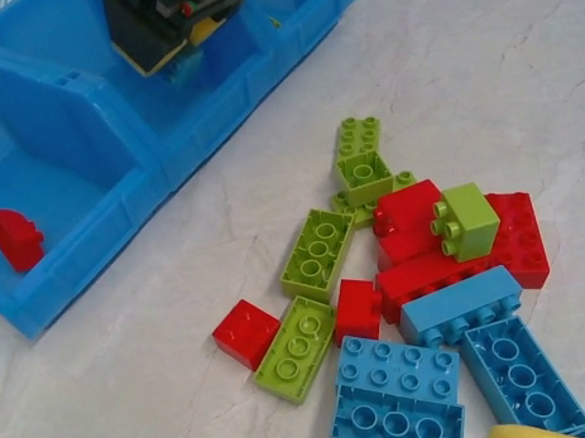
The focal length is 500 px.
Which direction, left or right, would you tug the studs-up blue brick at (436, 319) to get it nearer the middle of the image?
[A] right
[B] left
[B] left

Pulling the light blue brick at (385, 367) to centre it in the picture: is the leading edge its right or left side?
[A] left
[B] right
[A] left

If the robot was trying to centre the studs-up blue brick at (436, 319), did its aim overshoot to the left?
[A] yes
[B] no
[A] yes

